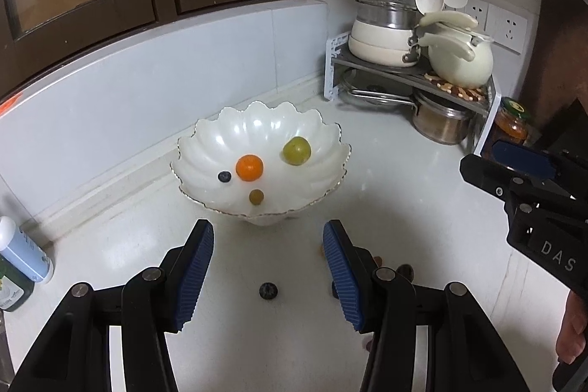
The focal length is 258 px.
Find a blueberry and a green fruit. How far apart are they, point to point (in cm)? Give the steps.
Blueberry: pixel (268, 290), depth ≈ 28.1 cm
Green fruit: pixel (295, 149), depth ≈ 42.9 cm
Difference across the image ≈ 17.9 cm
Depth difference = 42.9 − 28.1 = 14.8 cm
Distance = √(difference across the image² + depth difference²) = √(17.9² + 14.8²) = 23.2 cm
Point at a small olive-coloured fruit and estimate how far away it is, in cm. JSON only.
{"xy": [256, 196], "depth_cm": 38.6}
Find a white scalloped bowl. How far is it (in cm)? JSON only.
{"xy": [229, 125], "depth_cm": 49.7}
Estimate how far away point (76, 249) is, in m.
0.334
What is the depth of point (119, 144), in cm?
39.1
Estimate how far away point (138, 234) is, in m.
0.365
